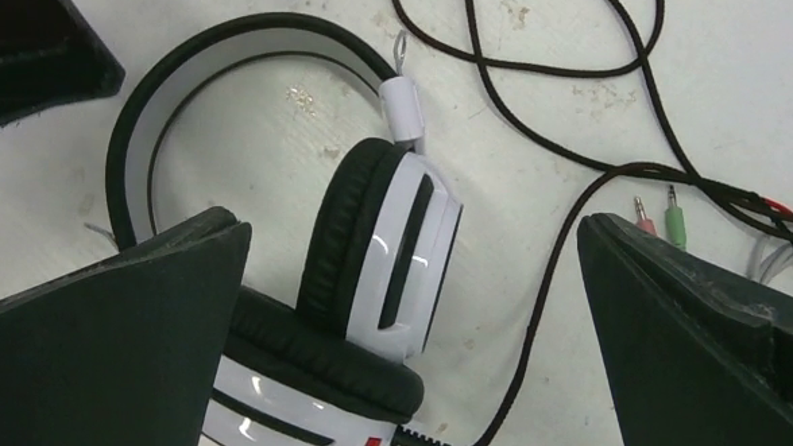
Query: Tell me: which way should the gripper move sideways to avoid the earcup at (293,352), left or right?
Result: Right
Query: Is the headset offset to the left relative to the end effector? (yes/no)
Result: Yes
